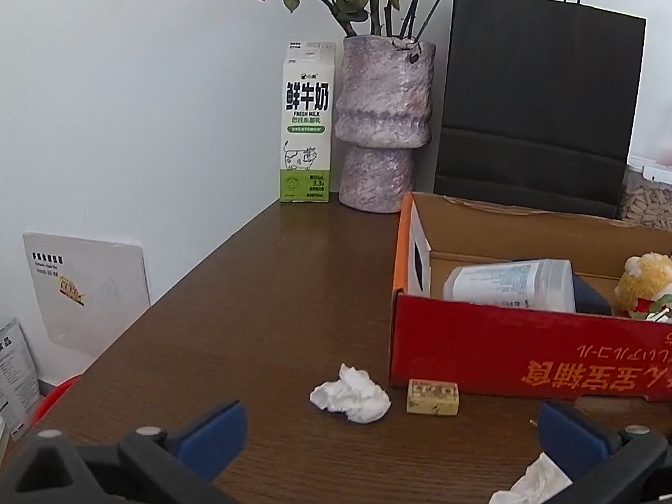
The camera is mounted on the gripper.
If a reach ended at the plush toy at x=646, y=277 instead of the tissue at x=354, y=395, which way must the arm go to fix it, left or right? left
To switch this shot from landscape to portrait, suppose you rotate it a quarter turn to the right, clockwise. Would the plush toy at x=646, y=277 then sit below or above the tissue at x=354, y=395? below
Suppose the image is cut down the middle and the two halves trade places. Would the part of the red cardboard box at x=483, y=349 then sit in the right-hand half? no
